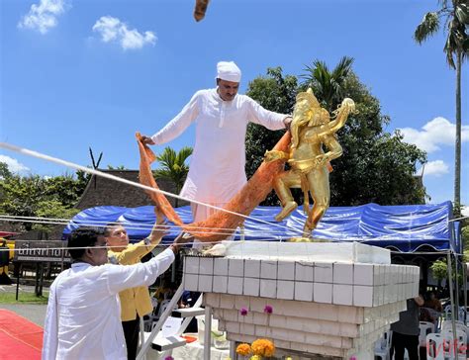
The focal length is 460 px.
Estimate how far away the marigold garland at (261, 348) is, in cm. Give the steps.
Edges: (250, 347), (275, 347)
Physical size ≈ 13.4 cm
Size in pixels = 275 - 250 = 25 px
Distance = focal length × physical size / size in pixels = 460 × 13.4 / 25 = 246.6 cm
